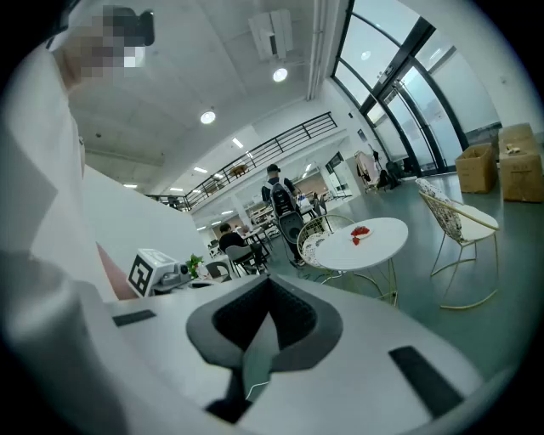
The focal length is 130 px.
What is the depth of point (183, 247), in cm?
288.7
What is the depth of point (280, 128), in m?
4.910
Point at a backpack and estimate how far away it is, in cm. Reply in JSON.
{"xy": [282, 200], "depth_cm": 177.8}
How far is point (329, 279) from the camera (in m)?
1.288
